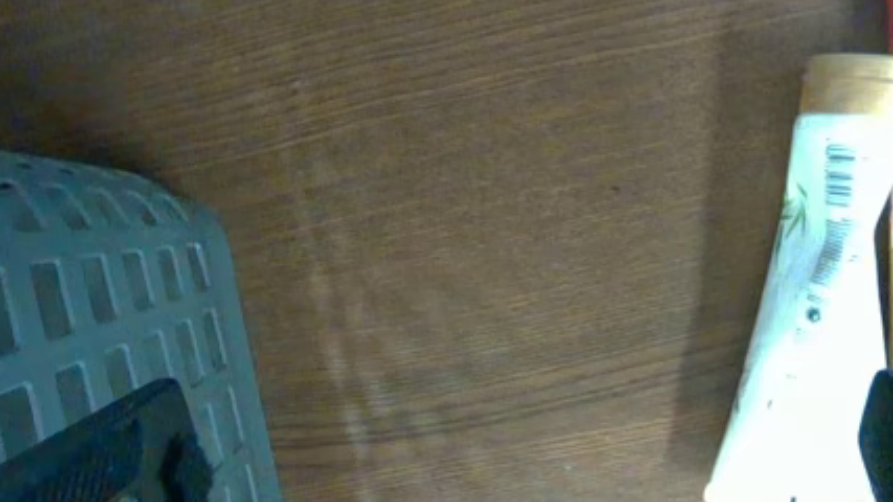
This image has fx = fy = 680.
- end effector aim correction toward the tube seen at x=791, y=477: 4.7 inches to the right / 7.4 inches down
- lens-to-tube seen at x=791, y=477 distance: 12.1 inches
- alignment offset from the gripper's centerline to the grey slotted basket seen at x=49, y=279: 6.2 inches to the left / 2.2 inches down
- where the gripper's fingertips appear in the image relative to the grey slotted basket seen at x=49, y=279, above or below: below
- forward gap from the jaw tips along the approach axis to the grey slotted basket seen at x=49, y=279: 4.4 inches
